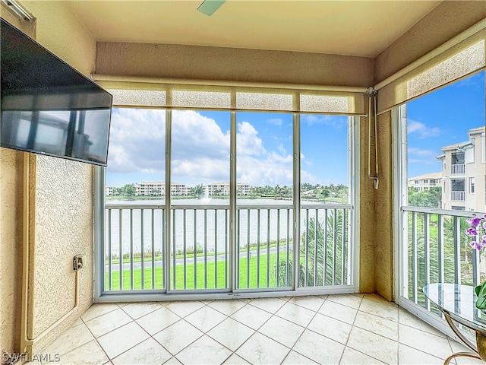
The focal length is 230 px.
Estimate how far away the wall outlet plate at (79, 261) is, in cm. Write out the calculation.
Endpoints: (79, 254), (79, 270)
Real span ≈ 13.8 cm
Span in pixels = 270 − 254 = 16 px
Depth = focal length × real span ÷ span in pixels = 230 × 13.8 ÷ 16 = 198.4 cm
